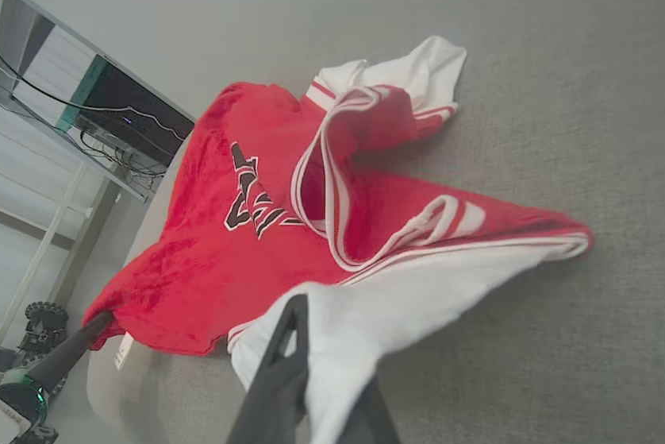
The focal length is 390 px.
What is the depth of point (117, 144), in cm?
158.0
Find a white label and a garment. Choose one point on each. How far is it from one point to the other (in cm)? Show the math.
White label: at (17, 418), depth ≈ 28.7 cm
Garment: at (261, 157), depth ≈ 29.0 cm
Offset in the image plane ≈ 26.6 cm
Depth offset = 29.0 - 28.7 = 0.3 cm
Total distance = √(offset in the image plane² + depth offset²) = √(26.6² + 0.3²) = 26.6 cm
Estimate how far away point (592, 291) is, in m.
0.134
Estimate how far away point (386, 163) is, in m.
0.236
